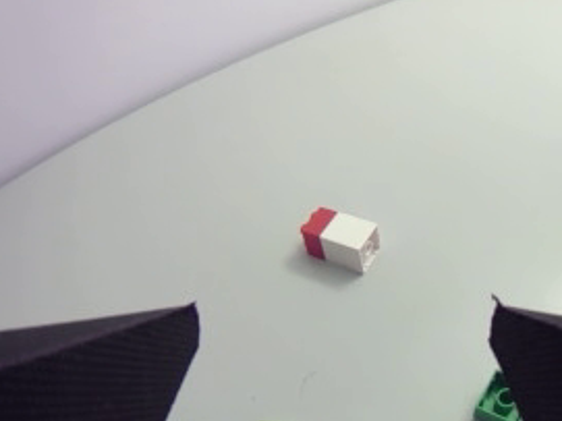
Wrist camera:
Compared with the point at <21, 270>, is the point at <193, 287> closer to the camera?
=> yes
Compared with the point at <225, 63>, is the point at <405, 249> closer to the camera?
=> yes
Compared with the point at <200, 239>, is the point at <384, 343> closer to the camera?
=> yes
